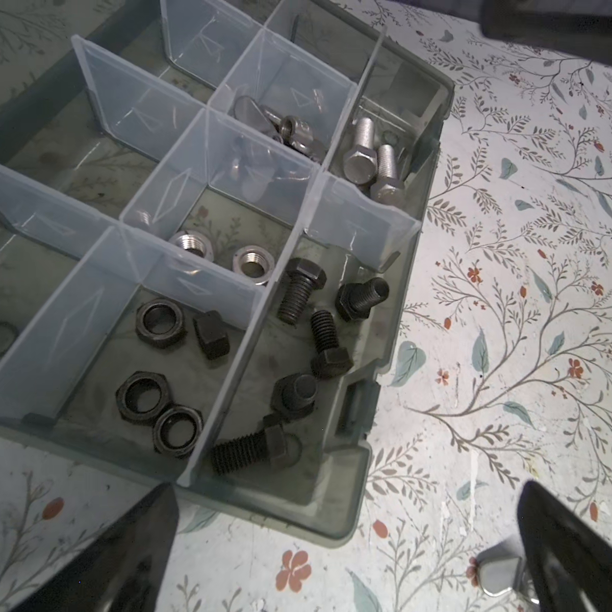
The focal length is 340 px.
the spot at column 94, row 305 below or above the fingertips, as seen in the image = Above
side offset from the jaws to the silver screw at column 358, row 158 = 11 millimetres right
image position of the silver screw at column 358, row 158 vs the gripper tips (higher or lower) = Higher
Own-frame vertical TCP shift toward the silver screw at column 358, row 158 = Up
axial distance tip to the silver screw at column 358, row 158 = 197 millimetres
